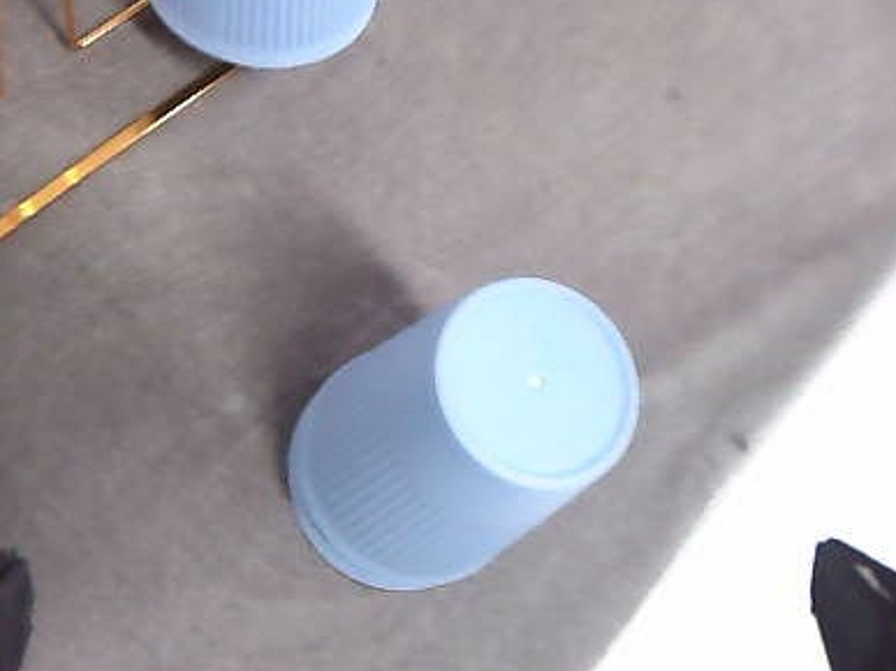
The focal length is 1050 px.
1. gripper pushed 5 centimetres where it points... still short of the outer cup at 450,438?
yes
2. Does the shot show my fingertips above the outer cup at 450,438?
no
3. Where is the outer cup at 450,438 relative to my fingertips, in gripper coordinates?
right 0.5 centimetres, down 4.7 centimetres and forward 12.9 centimetres
